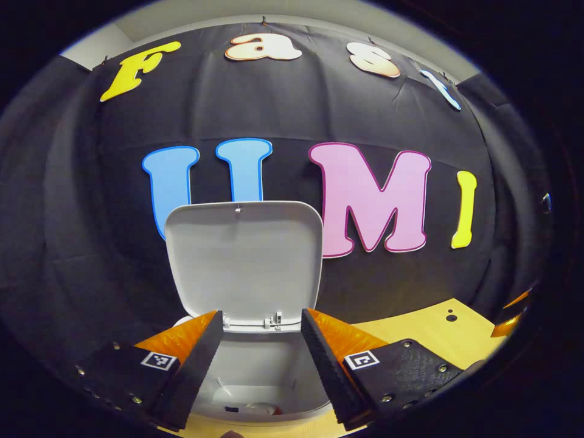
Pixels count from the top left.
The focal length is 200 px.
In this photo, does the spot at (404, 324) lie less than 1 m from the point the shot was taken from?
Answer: Yes
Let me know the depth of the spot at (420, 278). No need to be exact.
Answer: About 0.53 m
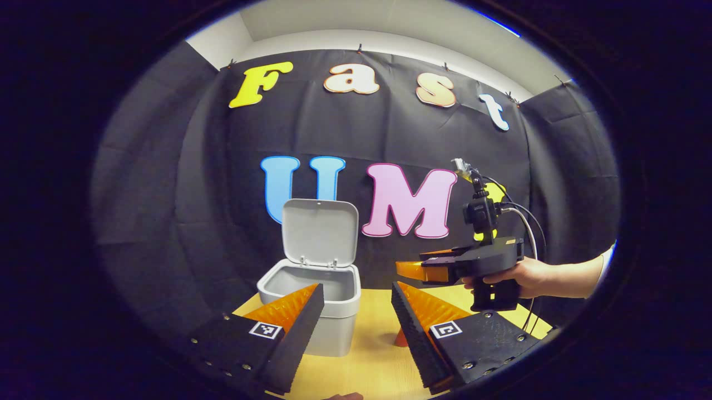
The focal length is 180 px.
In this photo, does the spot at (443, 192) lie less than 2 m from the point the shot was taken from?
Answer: Yes
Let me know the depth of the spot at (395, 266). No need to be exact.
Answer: About 0.71 m
